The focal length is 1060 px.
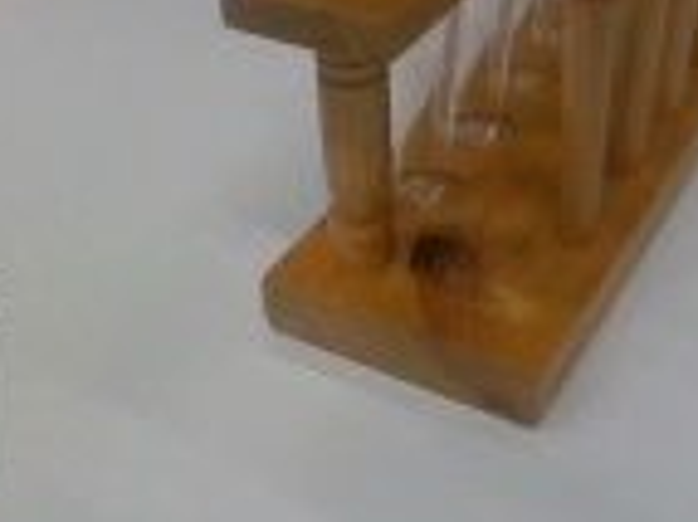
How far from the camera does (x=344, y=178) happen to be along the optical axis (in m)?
0.217

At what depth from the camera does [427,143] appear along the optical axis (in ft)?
0.894

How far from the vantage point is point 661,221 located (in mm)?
262

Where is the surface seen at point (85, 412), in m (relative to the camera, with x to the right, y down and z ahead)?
(-0.056, 0.032, 0.229)

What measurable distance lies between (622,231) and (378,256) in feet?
0.185

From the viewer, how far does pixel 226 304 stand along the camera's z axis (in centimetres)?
25.3

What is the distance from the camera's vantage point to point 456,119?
0.911 ft

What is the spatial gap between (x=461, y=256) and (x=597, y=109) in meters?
0.046

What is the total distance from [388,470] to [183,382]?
0.051 metres

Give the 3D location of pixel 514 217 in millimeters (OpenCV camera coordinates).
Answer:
(39, -10, 247)

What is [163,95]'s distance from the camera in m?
0.334

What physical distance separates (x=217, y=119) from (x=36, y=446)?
0.129 meters

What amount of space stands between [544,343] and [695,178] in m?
0.093

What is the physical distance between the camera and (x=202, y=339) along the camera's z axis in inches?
9.61

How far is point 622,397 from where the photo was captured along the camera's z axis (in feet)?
0.722

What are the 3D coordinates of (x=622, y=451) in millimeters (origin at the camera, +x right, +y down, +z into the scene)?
(54, 38, 209)

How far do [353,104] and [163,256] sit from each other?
0.086m

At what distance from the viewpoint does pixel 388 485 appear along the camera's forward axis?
0.208m

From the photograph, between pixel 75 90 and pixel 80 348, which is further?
pixel 75 90
